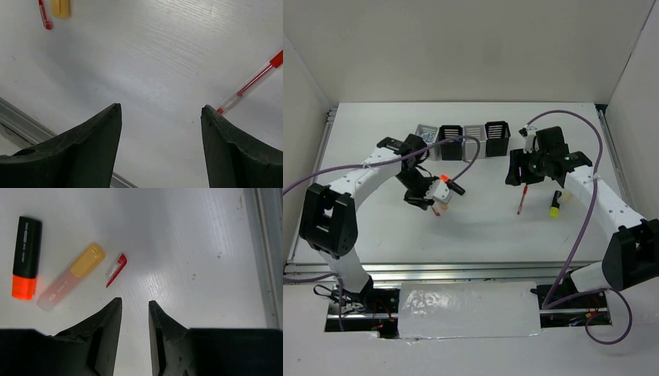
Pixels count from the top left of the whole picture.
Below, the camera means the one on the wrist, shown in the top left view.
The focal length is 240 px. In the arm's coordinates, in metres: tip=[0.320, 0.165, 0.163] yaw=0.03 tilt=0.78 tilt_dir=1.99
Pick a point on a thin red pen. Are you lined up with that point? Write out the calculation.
Thin red pen: at (265, 71)
Going straight down, the gripper lands at: (208, 76)
Gap right in the image ≈ 0.062 m
Gap up in the image ≈ 0.009 m
Image right, in the arm's axes = (cos(yaw), sin(yaw)) = (cos(0.03), sin(0.03)) = (1.000, 0.030)
Image up, in the arm's axes = (-sin(yaw), cos(yaw)) = (-0.030, 1.000)
Move = gap right × image right + gap up × image up = 0.062 × (1.000, 0.030) + 0.009 × (-0.030, 1.000) = (0.062, 0.011) m
New position = tip + move = (0.320, 0.165) + (0.062, 0.011) = (0.382, 0.176) m
Length of the move = √(0.062² + 0.011²) = 0.063 m
Lined up (within 0.02 m)? 0.063 ≥ 0.02, so no
